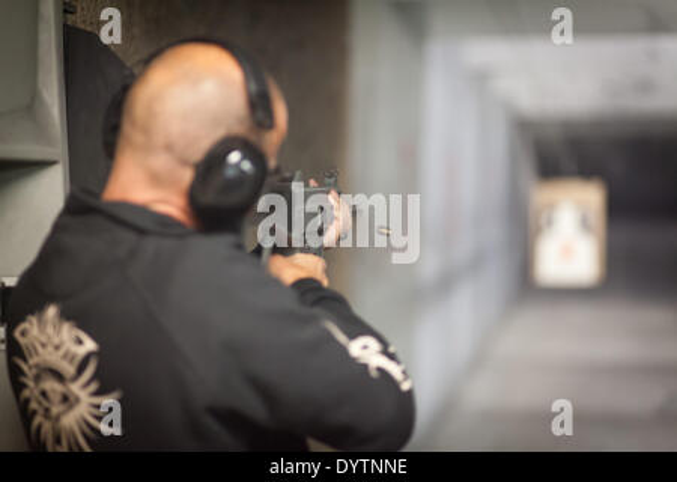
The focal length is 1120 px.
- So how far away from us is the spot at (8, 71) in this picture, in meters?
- around 1.749 m
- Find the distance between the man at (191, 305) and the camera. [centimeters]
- around 143.5 cm
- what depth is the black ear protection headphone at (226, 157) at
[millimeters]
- around 1461 mm
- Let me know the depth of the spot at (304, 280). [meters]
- around 1.537 m
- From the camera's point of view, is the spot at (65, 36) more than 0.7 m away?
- yep
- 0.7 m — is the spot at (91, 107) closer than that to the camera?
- nope
